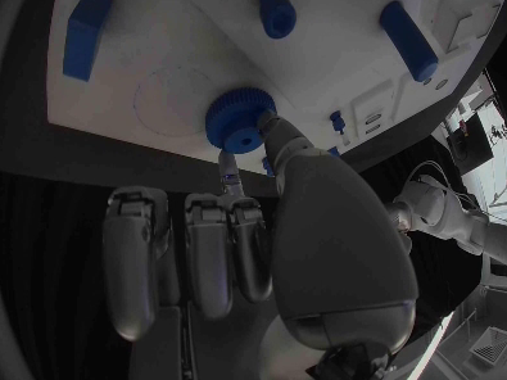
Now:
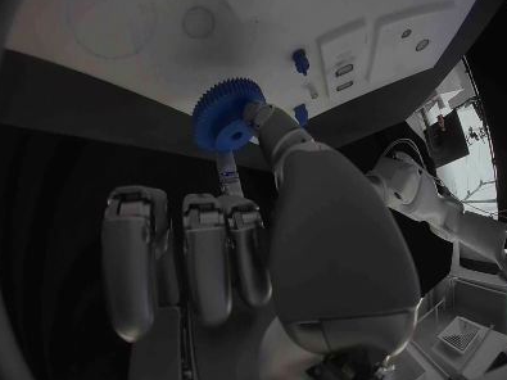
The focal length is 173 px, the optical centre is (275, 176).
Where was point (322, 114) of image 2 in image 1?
[352, 150]
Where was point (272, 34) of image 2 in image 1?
[315, 105]
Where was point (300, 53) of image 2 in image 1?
[337, 114]
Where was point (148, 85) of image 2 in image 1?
[205, 151]
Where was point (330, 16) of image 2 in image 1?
[363, 83]
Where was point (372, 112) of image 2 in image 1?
[397, 138]
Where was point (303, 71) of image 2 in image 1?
[340, 129]
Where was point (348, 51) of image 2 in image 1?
[377, 106]
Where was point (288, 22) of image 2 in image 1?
[328, 95]
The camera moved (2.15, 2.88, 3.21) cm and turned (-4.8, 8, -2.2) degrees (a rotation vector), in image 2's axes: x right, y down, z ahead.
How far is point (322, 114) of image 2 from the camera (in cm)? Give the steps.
Match in image 1: (352, 150)
Lens distortion: too large to triangulate
Depth by eye ~ 32.7 cm
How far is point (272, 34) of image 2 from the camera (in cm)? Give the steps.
Match in image 1: (315, 105)
Lens distortion: too large to triangulate
Depth by eye ~ 12.8 cm
